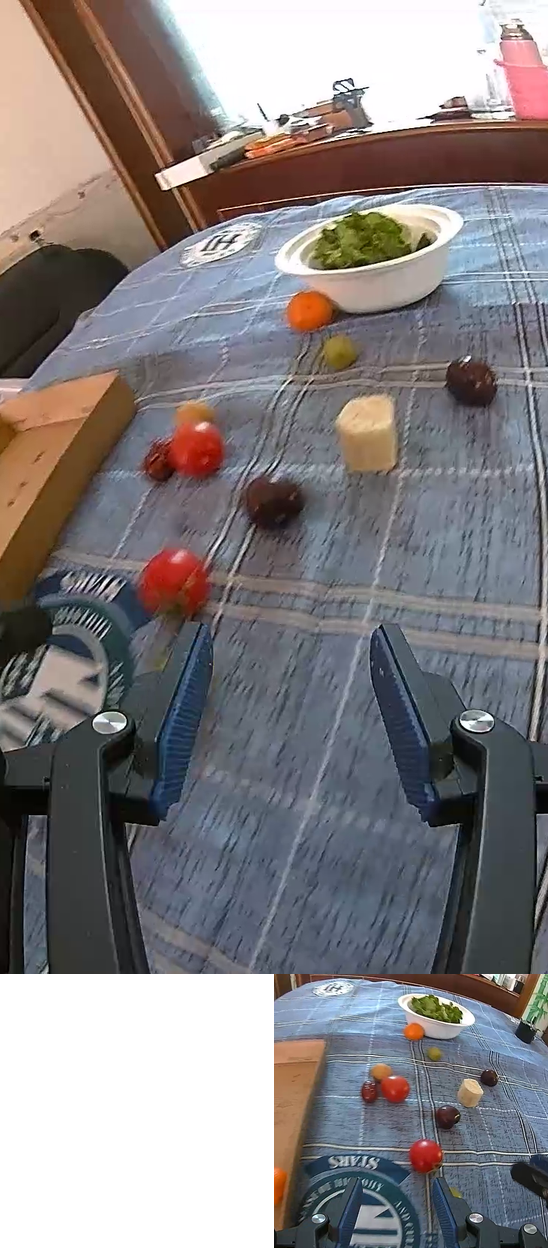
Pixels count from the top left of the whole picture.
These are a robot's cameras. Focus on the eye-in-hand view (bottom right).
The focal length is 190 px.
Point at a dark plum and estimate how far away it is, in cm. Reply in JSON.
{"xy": [447, 1116], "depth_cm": 20.8}
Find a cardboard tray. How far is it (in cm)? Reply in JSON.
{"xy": [308, 1103], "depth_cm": 18.3}
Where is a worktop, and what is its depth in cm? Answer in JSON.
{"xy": [514, 1122], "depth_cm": 24.0}
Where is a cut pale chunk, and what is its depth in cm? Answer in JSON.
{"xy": [470, 1092], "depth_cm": 22.6}
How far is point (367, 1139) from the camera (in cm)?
20.2
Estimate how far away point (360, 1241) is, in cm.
14.8
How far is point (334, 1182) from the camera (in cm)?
17.3
